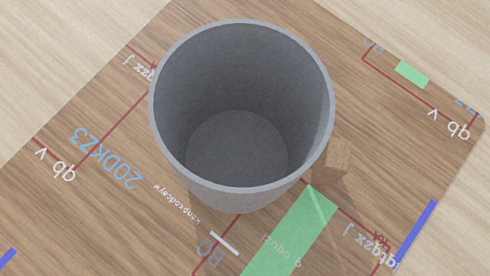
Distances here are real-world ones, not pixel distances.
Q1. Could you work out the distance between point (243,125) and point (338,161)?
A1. about 0.084m

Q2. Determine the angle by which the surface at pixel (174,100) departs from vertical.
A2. about 2 deg

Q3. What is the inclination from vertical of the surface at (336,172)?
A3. about 2 deg

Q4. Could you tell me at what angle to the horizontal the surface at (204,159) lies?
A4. about 0 deg

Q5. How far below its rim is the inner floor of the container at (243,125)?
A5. about 0.113m

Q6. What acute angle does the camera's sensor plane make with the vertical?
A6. about 73 deg

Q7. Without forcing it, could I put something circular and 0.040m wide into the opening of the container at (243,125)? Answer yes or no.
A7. yes

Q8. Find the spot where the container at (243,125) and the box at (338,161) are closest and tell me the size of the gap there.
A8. about 0.013m

